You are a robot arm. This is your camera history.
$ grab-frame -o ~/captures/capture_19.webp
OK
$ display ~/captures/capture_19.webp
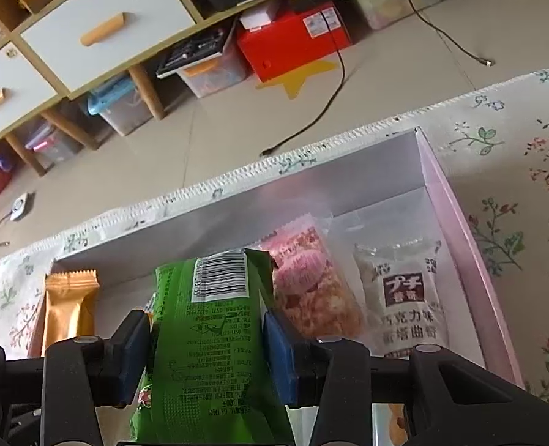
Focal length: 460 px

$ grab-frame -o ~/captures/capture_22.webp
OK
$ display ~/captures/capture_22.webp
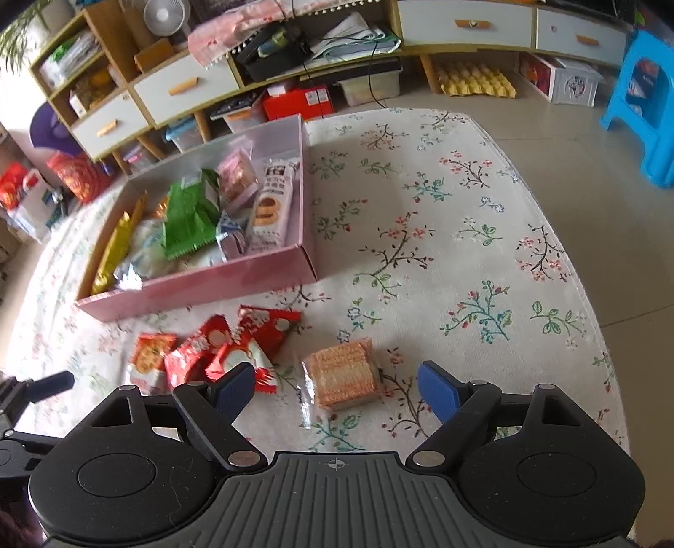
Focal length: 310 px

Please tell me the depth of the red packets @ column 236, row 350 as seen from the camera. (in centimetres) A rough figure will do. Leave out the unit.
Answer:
19
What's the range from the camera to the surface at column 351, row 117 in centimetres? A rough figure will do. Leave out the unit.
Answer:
36
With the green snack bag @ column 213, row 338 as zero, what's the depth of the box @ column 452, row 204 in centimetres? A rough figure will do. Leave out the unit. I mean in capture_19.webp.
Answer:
7
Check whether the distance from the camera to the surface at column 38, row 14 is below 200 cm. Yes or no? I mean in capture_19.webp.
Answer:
yes
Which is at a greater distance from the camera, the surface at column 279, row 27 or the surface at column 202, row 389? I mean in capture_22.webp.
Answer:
surface at column 279, row 27
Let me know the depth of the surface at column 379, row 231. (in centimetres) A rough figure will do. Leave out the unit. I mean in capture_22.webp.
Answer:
25
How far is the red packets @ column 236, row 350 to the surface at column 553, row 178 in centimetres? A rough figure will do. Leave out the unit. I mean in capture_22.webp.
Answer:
84
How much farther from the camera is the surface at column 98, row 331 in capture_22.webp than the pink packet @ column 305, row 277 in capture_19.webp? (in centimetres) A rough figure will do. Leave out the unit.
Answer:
6
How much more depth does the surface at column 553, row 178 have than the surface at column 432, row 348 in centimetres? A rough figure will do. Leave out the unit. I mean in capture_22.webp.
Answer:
45
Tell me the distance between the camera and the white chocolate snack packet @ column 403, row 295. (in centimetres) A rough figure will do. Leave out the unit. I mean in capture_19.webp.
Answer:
19
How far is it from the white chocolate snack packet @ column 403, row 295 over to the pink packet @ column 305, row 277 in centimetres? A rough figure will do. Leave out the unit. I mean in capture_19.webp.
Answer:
5
